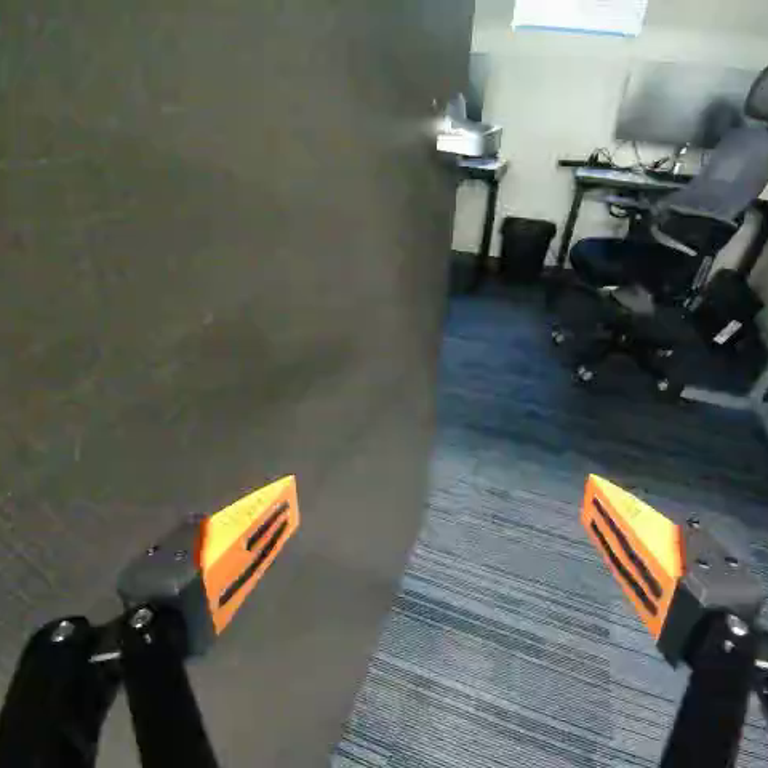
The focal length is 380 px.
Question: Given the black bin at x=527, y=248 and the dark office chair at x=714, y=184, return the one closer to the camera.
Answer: the dark office chair

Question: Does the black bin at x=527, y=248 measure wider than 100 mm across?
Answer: yes

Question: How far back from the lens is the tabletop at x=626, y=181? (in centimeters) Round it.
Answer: about 206 cm

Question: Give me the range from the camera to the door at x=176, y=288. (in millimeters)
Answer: about 189 mm

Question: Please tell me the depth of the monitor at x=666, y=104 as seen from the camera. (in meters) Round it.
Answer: about 2.11 m

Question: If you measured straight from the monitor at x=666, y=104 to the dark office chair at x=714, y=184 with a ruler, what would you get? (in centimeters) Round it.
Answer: about 95 cm

